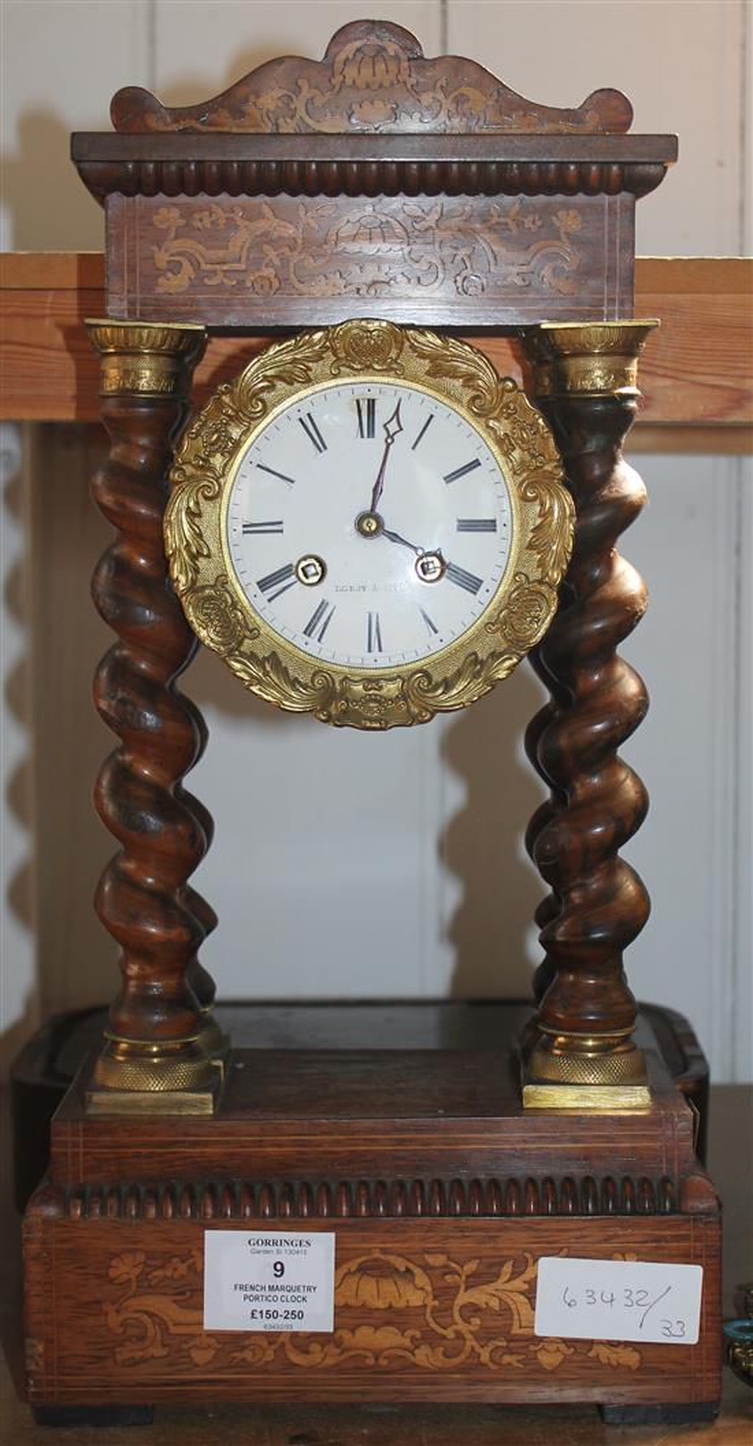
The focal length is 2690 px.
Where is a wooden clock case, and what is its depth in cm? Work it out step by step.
Pixel: (562, 1064)
Opposite edges: (368, 22), (368, 1398)
Apparent size = 1398 - 22 = 1376 px
Real size: about 47.5 cm
Distance = focal length * real size / apparent size = 2690 * 47.5 / 1376 = 92.9 cm
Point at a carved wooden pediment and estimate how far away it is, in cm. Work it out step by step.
Pixel: (371, 195)
Opposite edges: (95, 195), (663, 177)
Apparent size = sqrt((663 - 95)^2 + (195 - 177)^2) = 568 px
Real size: about 19.5 cm
Distance = focal length * real size / apparent size = 2690 * 19.5 / 568 = 92.4 cm
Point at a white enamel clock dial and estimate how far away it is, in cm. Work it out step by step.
Pixel: (368, 523)
Opposite edges: (290, 403), (447, 645)
Apparent size = sqrt((447 - 290)^2 + (645 - 403)^2) = 288 px
Real size: about 9.9 cm
Distance = focal length * real size / apparent size = 2690 * 9.9 / 288 = 92.5 cm
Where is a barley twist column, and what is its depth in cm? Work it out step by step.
Pixel: (151, 744)
Opposite edges: (138, 327), (162, 1108)
Apparent size = sqrt((162 - 138)^2 + (1108 - 327)^2) = 781 px
Real size: about 27.4 cm
Distance = focal length * real size / apparent size = 2690 * 27.4 / 781 = 94.4 cm
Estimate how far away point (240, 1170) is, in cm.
93.2
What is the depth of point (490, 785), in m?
1.227
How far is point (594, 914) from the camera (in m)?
0.943
